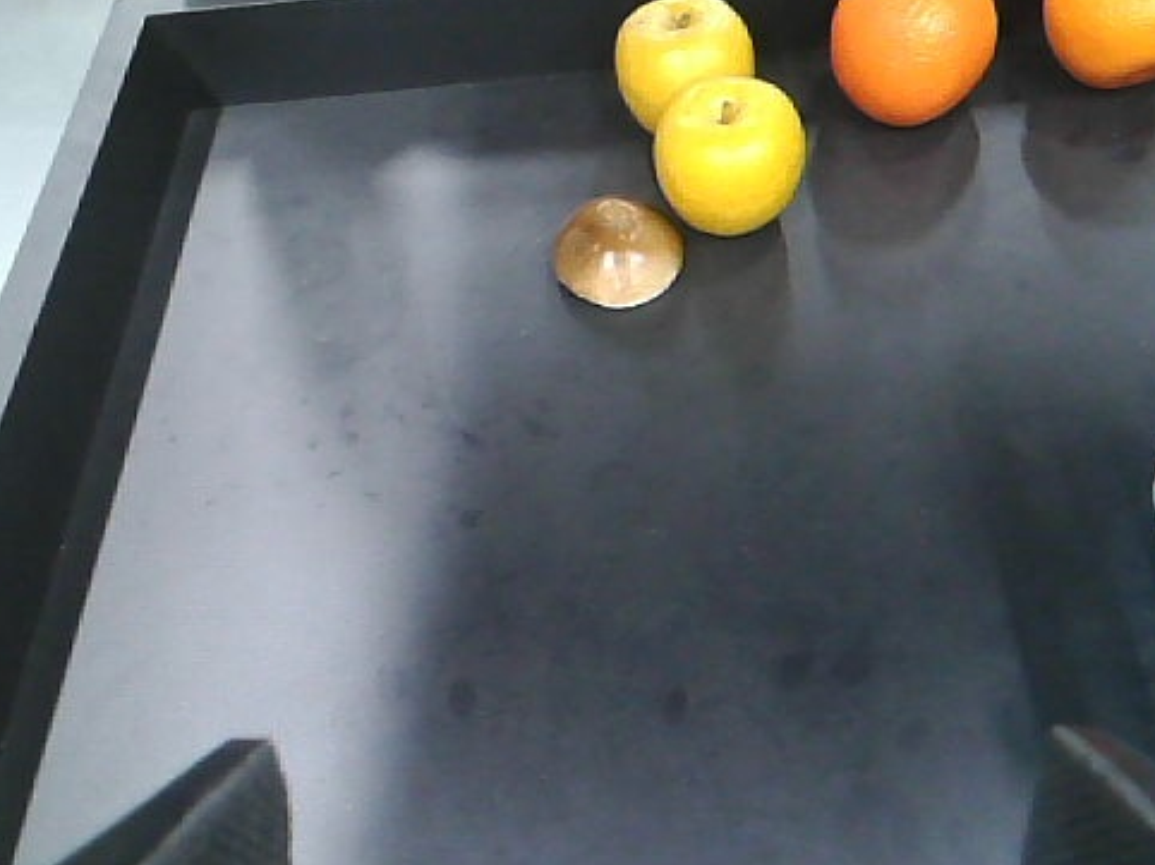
the yellow fruit at (729, 142) z distance from camera: 0.607 meters.
width of the yellow fruit at (729, 142): 0.077 meters.
